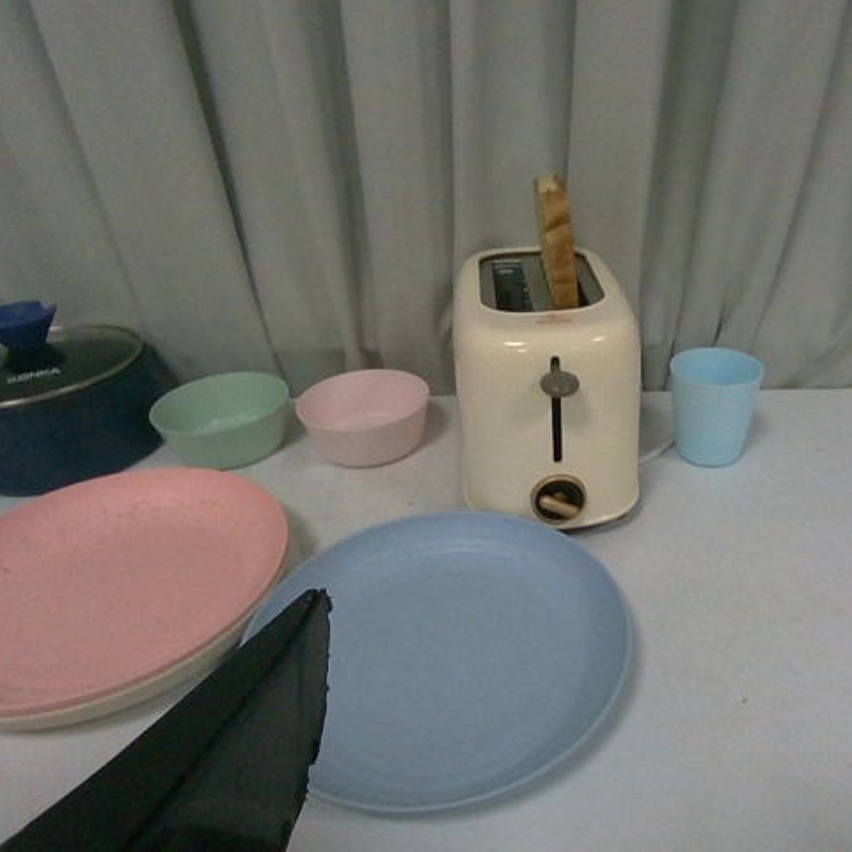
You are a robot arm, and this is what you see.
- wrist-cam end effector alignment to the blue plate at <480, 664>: left by 1.6 inches / down by 10.1 inches
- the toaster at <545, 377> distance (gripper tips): 13.9 inches
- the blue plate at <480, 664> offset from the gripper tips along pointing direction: 8.6 inches
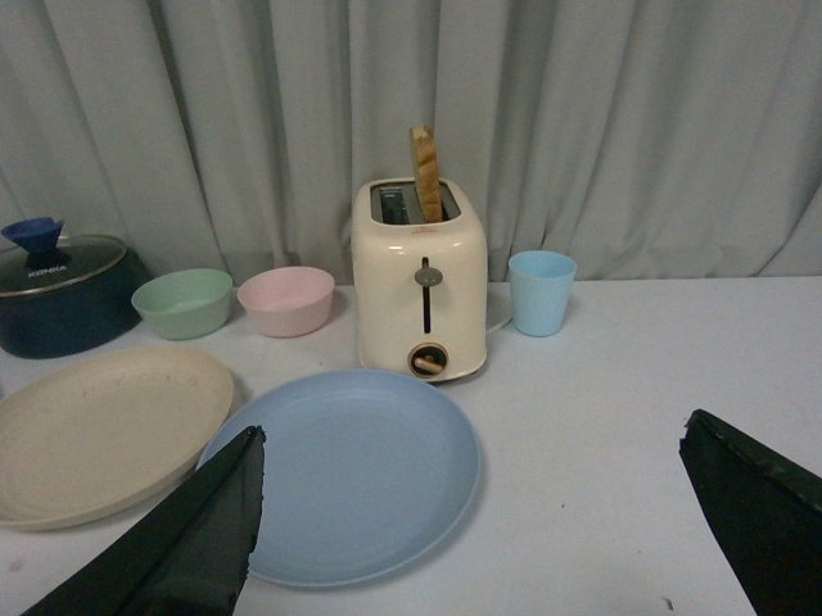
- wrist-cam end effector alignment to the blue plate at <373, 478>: left by 1.6 inches / down by 10.1 inches
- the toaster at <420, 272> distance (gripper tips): 14.0 inches
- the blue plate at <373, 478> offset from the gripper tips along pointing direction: 8.7 inches
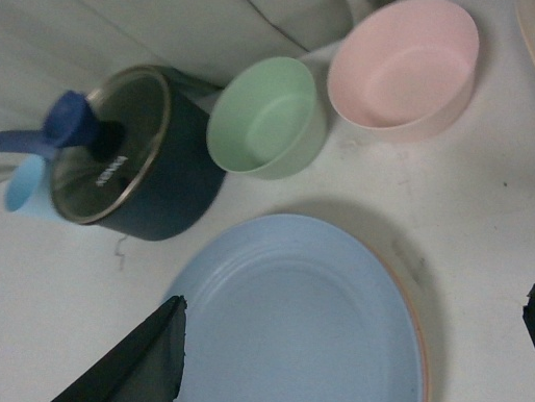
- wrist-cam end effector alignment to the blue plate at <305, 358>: left by 0.3 inches / down by 7.4 inches
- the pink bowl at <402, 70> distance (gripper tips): 11.9 inches
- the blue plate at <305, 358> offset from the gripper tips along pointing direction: 5.4 inches
